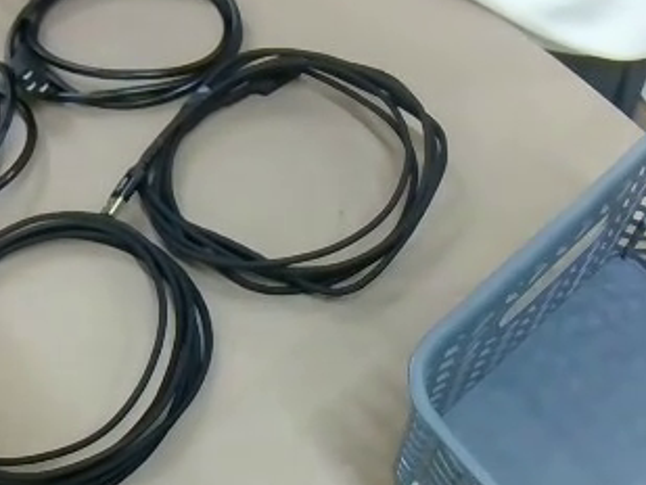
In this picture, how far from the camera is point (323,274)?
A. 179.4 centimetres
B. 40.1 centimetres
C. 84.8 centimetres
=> B
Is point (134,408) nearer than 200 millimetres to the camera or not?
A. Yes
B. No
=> B
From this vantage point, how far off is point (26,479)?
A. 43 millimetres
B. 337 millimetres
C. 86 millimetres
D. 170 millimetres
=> B
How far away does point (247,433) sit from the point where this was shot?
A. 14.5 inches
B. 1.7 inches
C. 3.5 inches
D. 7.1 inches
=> A
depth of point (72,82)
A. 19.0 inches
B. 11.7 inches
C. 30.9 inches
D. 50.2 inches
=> A
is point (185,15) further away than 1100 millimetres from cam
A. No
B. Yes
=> A
